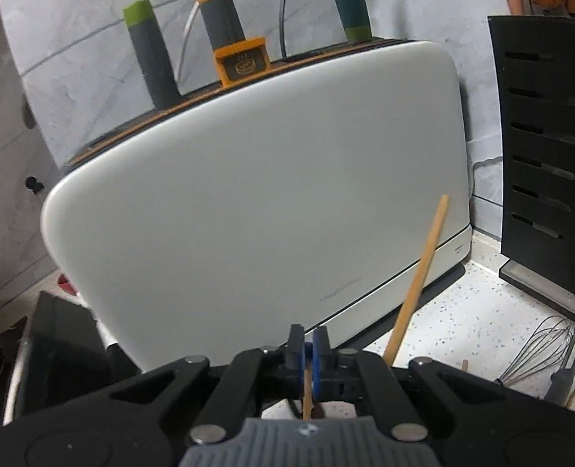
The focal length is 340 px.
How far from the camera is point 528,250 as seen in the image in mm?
256

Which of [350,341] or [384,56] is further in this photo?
[350,341]

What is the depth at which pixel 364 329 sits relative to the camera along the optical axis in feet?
1.134

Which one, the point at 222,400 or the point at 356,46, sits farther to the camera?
the point at 356,46

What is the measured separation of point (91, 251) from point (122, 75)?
192 millimetres

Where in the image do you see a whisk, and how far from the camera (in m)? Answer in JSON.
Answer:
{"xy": [539, 352], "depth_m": 0.255}

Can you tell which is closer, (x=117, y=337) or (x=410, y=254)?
(x=117, y=337)

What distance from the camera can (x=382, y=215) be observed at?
29.7cm

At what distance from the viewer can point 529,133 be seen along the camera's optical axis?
8.12 inches

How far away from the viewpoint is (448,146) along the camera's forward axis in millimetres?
303

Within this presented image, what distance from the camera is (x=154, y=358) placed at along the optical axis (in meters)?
0.249

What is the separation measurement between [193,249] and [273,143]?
90 mm

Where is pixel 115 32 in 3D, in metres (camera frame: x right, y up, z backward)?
(-0.172, 0.199, -0.262)

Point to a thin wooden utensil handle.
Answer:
(308, 386)

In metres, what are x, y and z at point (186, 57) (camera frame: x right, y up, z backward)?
(-0.101, 0.173, -0.295)

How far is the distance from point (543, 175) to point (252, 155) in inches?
8.76

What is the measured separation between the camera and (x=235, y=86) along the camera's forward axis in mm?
224

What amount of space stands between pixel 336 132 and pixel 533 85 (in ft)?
0.511

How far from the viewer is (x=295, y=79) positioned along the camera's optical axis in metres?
0.218
